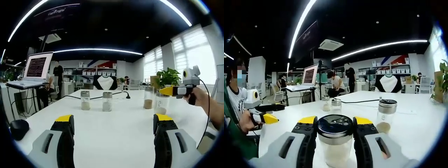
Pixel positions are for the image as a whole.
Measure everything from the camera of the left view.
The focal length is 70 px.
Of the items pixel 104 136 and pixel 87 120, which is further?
pixel 87 120

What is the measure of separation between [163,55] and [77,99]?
10.857 ft

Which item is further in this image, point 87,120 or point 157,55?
point 157,55

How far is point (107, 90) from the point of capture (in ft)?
3.65

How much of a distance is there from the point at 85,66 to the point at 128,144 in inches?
209.06

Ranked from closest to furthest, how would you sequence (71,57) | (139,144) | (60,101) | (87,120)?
(139,144) → (87,120) → (60,101) → (71,57)

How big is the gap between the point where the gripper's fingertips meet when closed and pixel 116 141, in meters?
0.09

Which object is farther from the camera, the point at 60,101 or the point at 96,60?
the point at 96,60

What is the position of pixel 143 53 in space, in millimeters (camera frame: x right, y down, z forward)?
(1735, -1807, 3949)

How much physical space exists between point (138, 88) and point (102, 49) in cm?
252.3

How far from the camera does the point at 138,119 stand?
0.24 m

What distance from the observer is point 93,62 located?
4919 millimetres

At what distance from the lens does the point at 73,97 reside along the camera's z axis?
494 millimetres

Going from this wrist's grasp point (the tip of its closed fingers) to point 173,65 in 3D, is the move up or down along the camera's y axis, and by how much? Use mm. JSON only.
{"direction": "up", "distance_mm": 698}

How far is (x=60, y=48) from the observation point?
2.89 meters

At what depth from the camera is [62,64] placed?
4.50 meters

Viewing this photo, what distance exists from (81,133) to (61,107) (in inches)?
9.17

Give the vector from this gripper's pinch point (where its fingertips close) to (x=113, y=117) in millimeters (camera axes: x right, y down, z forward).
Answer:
(0, 85, 146)

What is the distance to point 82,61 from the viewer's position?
481.9cm

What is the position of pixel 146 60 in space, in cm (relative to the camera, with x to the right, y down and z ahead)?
(185.4, -127.9, 381.5)

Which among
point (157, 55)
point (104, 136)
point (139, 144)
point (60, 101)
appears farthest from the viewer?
point (157, 55)

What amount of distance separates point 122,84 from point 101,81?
72.51 inches

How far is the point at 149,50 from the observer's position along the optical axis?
3.40m

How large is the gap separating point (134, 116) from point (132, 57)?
522.9cm

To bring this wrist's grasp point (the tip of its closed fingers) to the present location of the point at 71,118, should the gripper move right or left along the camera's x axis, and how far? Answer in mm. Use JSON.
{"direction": "left", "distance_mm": 60}

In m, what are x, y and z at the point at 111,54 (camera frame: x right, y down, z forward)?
(-0.210, -1.910, 4.674)

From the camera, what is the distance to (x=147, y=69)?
3.80 meters
